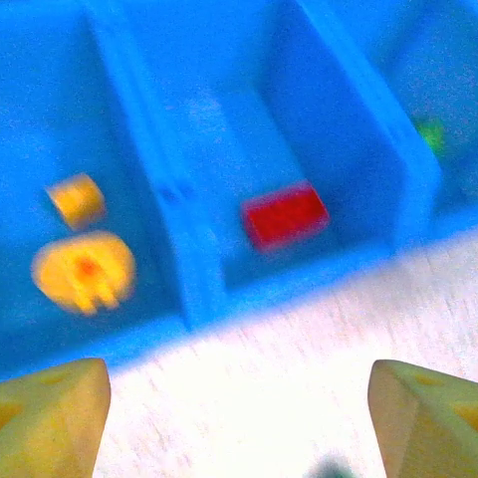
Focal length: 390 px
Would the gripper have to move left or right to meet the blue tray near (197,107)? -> left
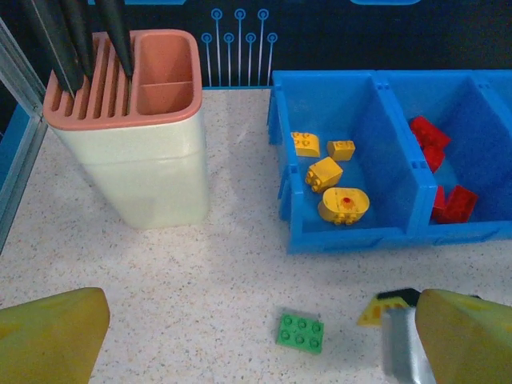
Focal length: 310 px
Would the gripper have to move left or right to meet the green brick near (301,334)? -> right
